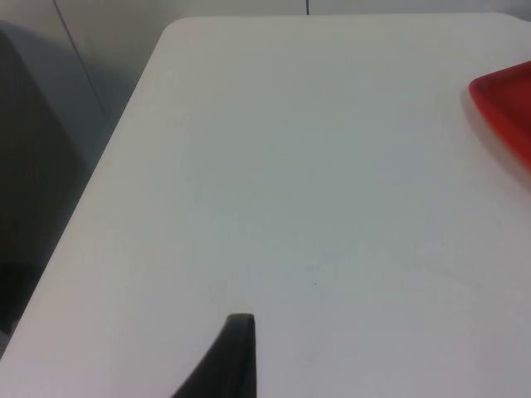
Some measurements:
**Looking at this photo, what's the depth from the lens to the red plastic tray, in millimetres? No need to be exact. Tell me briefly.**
588 mm, roughly.

